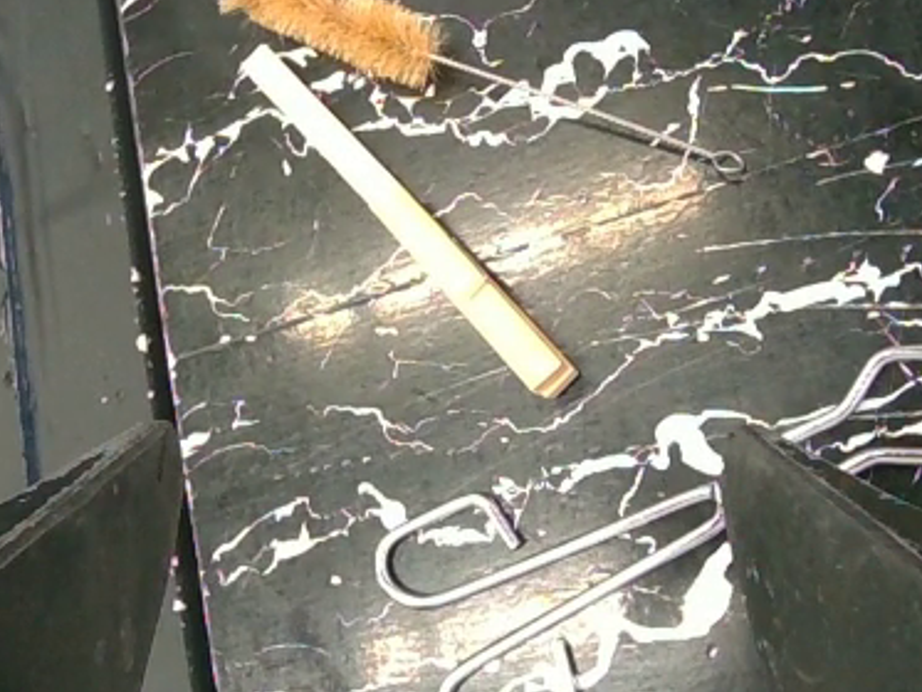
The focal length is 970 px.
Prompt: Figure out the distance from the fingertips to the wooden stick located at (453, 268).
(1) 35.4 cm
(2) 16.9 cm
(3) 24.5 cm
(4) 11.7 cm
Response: (2) 16.9 cm

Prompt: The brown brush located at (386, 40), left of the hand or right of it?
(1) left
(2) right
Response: (1) left

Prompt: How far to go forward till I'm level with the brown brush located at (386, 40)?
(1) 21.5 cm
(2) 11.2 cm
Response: (1) 21.5 cm

